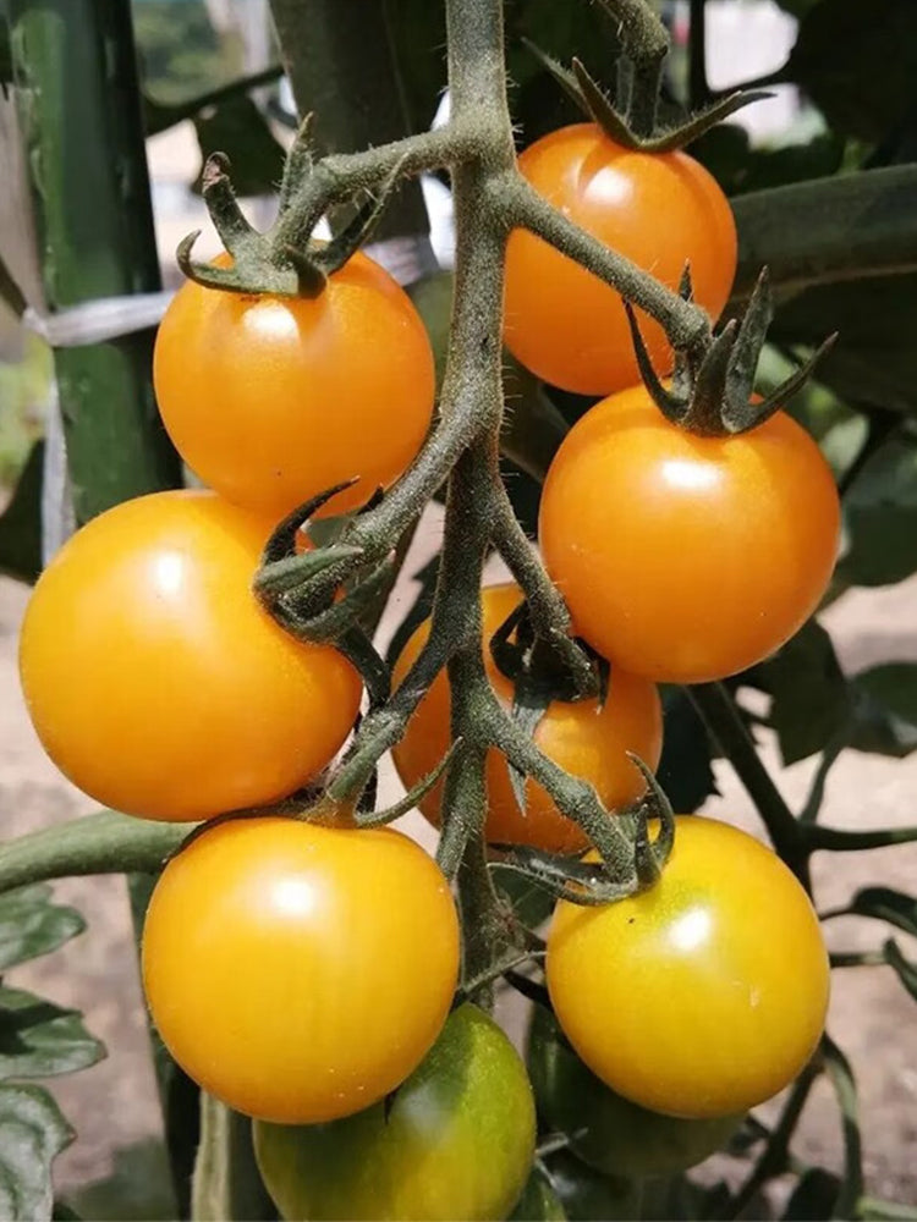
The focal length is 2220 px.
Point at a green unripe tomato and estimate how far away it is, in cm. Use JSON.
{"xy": [613, 1113], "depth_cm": 25.0}
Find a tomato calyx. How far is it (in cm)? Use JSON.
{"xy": [625, 109], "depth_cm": 21.3}
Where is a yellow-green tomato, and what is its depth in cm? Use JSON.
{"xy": [695, 979], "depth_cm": 19.8}
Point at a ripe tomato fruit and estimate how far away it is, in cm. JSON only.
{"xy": [176, 665], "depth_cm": 18.4}
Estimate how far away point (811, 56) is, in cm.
32.4
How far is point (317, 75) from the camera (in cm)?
25.7
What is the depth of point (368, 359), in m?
0.18
